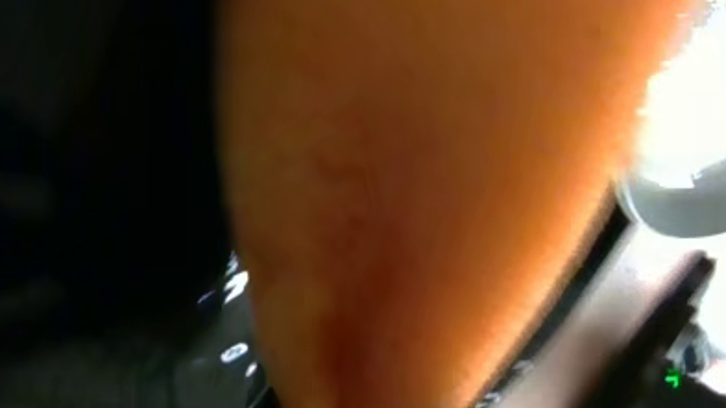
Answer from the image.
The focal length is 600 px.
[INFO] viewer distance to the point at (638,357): 0.466 metres
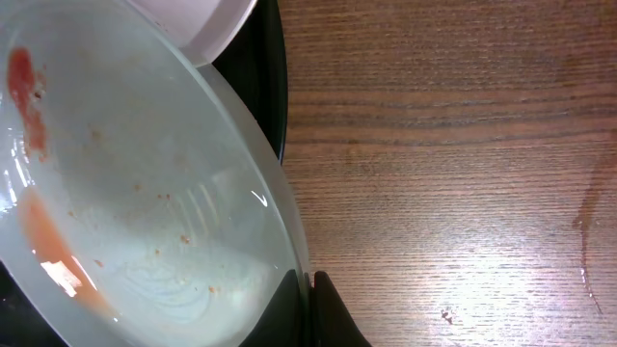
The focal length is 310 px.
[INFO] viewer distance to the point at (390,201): 0.175 metres
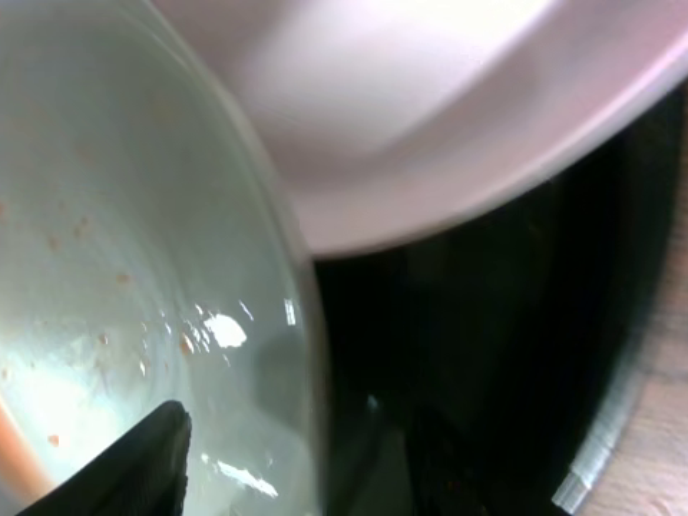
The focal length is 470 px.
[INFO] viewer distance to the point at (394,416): 0.124 metres
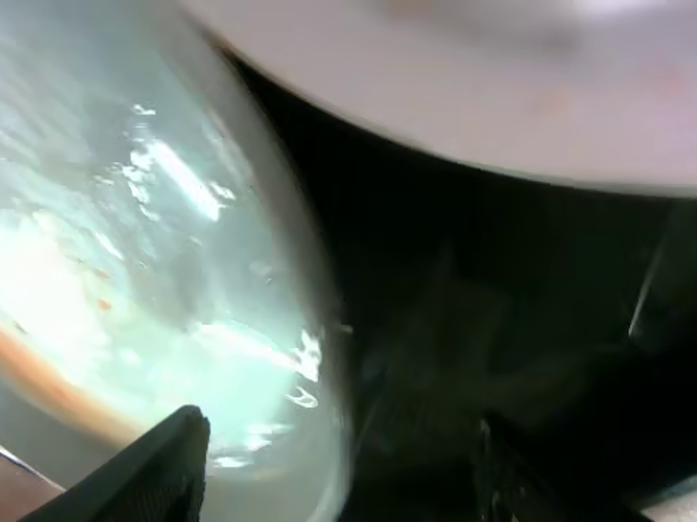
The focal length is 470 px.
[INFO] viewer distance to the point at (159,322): 0.133 metres
